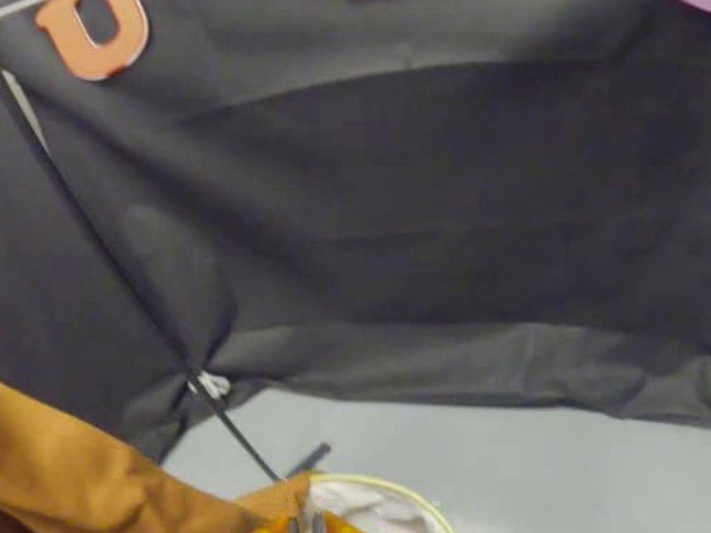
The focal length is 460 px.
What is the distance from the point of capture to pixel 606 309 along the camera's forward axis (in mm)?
835

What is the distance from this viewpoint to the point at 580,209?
2.348 ft

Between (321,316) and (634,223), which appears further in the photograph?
(321,316)

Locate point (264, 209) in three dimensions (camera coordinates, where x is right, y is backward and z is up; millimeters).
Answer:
(-171, -850, 127)

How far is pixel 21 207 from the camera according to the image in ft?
2.660

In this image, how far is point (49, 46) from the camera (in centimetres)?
70.0

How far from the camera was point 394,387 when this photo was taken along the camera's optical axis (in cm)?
104.3

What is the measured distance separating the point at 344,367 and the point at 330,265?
0.319 m

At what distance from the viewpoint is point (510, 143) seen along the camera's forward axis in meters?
0.670

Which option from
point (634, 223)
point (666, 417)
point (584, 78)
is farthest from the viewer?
point (666, 417)

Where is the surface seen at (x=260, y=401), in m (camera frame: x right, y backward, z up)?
(-0.254, -1.135, -0.409)

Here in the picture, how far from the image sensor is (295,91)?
691 mm

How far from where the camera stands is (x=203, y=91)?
72.5 centimetres

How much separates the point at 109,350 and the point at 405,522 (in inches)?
34.70

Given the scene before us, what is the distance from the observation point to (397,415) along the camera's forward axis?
1.038 m

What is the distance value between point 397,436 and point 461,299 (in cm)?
40.3

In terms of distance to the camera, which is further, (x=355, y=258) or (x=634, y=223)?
(x=355, y=258)

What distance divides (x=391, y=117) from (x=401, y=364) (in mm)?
631

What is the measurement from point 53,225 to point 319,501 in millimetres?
886

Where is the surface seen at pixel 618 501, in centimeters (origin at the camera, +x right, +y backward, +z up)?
(59.0, -71.6, -52.5)

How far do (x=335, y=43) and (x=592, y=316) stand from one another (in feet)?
2.483

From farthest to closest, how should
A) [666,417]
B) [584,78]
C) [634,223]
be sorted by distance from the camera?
[666,417]
[634,223]
[584,78]

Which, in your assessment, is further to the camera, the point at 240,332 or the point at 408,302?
the point at 240,332
